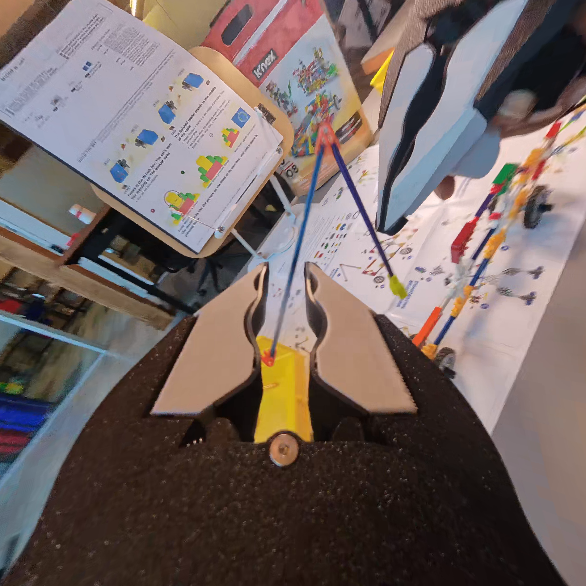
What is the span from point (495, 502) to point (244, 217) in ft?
9.933

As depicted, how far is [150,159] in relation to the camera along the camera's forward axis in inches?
17.04

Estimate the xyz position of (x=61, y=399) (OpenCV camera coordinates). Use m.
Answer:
(-3.386, 1.552, 3.614)

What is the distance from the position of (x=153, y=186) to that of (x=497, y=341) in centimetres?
54.3

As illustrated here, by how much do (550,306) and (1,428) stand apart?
5.518 m

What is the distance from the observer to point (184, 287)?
2925 mm

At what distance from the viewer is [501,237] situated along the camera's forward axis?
0.935 feet

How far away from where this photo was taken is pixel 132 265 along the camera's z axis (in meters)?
3.515

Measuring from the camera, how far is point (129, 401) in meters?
0.065

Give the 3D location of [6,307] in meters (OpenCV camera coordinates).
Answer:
(-5.154, 0.255, 4.441)

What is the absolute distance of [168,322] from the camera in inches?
99.47

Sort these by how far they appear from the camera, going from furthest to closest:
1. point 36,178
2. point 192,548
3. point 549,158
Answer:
point 36,178
point 549,158
point 192,548

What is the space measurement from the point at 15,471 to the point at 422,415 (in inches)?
208.98

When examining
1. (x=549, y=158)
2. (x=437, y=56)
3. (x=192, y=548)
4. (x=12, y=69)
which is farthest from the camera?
(x=12, y=69)

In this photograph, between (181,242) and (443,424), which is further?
(181,242)

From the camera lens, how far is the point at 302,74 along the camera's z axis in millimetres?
497

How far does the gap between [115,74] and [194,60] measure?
13.6cm

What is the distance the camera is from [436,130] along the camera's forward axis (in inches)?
4.99

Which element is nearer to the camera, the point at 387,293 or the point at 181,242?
the point at 387,293

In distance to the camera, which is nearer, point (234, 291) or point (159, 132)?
point (234, 291)

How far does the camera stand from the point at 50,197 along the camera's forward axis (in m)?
2.813

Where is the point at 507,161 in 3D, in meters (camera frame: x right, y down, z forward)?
(0.297, -0.183, 0.348)

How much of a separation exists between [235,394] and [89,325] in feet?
20.708
